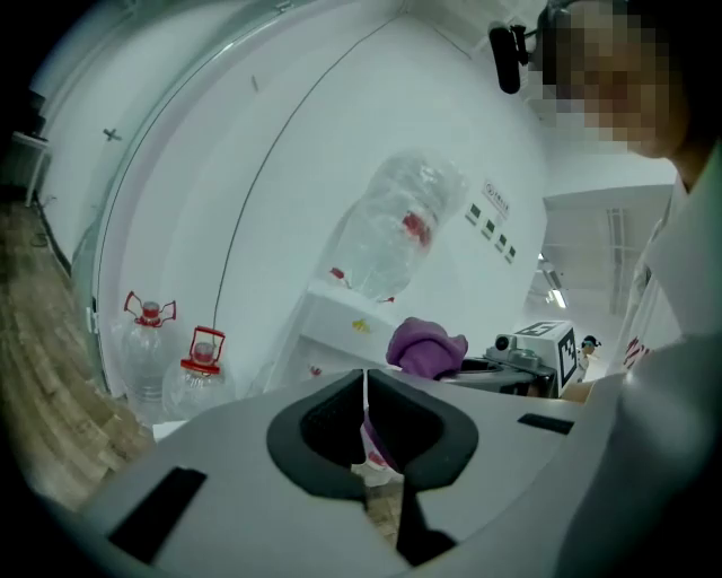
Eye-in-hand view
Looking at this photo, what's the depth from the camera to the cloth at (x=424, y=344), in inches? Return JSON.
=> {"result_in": 5.2}
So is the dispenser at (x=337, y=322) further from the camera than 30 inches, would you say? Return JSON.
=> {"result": false}
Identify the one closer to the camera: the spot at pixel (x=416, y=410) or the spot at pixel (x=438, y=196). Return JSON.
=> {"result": "spot at pixel (x=416, y=410)"}
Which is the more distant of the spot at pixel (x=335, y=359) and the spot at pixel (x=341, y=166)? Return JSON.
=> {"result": "spot at pixel (x=341, y=166)"}
